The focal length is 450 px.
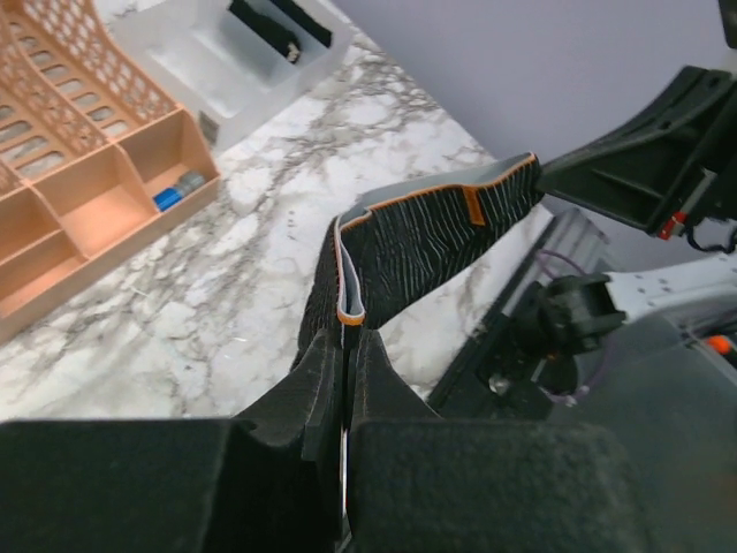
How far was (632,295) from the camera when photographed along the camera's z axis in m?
0.51

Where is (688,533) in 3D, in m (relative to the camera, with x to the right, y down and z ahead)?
(0.424, 0.338, 0.600)

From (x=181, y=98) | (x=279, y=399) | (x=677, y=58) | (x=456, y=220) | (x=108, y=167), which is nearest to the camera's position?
(x=279, y=399)

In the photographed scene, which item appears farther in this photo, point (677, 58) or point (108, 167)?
point (677, 58)

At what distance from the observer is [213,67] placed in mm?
605

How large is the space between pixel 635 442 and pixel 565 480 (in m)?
0.73

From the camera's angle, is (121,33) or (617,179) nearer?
(617,179)

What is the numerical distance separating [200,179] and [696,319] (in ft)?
2.60

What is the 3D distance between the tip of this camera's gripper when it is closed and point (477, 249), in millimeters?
174

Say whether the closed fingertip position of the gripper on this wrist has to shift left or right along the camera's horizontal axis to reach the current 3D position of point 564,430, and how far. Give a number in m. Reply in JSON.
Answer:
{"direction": "right", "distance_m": 0.021}

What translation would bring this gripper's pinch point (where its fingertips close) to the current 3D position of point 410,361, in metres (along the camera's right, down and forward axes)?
(0.053, 0.077, 0.396)

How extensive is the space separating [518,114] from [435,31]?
193mm

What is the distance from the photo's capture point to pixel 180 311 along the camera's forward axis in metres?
0.46

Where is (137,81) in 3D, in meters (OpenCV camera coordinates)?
(-0.253, -0.217, 0.482)

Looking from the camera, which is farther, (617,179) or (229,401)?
(229,401)

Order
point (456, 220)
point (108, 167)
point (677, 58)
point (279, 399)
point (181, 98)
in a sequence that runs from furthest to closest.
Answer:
1. point (677, 58)
2. point (181, 98)
3. point (108, 167)
4. point (456, 220)
5. point (279, 399)

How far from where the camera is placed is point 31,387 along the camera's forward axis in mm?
386

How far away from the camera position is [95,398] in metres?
0.40

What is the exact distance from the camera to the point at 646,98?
0.63 m

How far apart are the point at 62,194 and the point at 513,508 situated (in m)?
0.49

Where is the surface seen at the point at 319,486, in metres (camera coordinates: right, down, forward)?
(-0.007, 0.027, 0.060)

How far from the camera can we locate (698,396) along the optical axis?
72.5 cm

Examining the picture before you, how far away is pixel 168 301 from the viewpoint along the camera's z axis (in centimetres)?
46.1

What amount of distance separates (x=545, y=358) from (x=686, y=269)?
20.3 cm

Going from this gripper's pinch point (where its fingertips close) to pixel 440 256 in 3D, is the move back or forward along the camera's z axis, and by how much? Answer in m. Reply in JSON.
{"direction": "forward", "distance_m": 0.131}

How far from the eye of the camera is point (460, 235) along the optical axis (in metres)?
0.29

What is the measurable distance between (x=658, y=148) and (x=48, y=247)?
0.48 m
